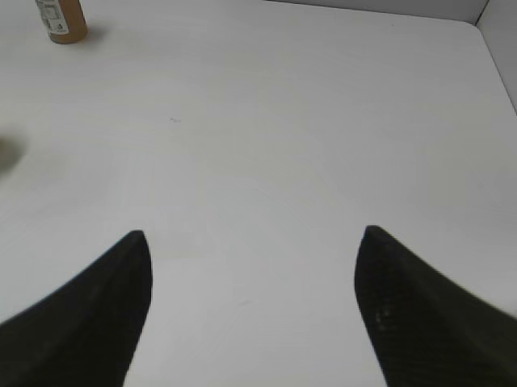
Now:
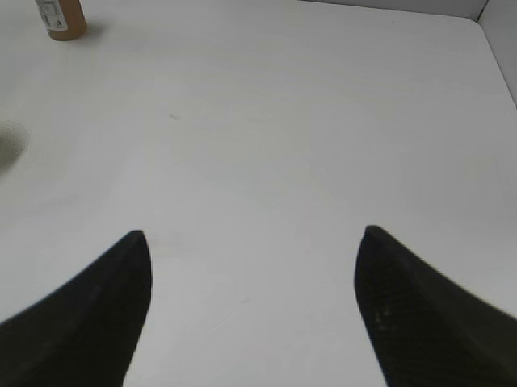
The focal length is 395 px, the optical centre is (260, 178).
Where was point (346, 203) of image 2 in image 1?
[345, 205]
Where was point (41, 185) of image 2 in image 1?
[42, 187]
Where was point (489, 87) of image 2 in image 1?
[487, 90]
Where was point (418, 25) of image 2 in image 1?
[417, 28]
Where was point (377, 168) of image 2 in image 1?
[377, 169]
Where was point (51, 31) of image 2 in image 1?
[52, 35]
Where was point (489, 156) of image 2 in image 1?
[487, 157]
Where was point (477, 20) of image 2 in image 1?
[476, 24]
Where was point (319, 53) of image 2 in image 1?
[318, 56]
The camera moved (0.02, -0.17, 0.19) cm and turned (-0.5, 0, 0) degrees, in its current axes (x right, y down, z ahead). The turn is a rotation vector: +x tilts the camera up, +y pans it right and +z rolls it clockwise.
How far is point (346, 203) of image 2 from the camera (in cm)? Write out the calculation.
Same point in image 1: (345, 205)
Lens distortion: small
Without the rotation = (345, 205) rotated by (0.5, 0, 0) degrees = (345, 202)
Disparity in x = 345 - 346 = -1 px, too small to triangulate
Depth by eye: about 38.0 cm
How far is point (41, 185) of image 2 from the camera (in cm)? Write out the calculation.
Same point in image 1: (42, 187)
Lens distortion: small
Without the rotation = (42, 187) rotated by (0.5, 0, 0) degrees = (42, 184)
Disparity in x = 42 - 41 = 1 px, too small to triangulate
Depth by eye: about 37.9 cm
